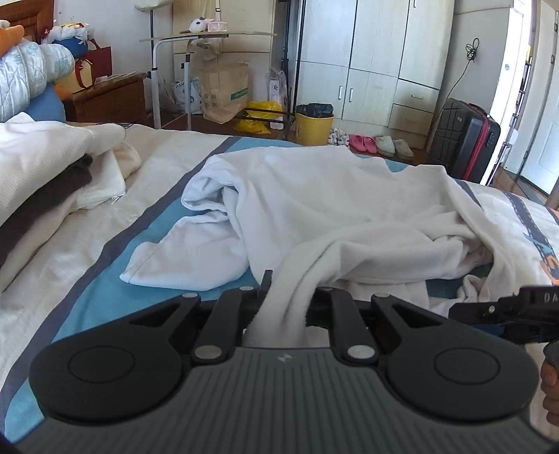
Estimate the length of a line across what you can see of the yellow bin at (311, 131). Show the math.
True span ≈ 20.0 cm
Opposite edges: (296, 128), (329, 132)
Apparent span = √((329 - 296)² + (132 - 128)²) = 33 px
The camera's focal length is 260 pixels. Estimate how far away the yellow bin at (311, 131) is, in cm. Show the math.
Depth = focal length · true span / apparent span = 260 · 20.0 / 33 = 157.6 cm
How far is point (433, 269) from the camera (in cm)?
22.0
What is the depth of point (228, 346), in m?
0.06
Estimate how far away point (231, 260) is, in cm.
27.1
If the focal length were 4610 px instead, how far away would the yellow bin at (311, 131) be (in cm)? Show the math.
Depth = focal length · true span / apparent span = 4610 · 20.0 / 33 = 2793.9 cm
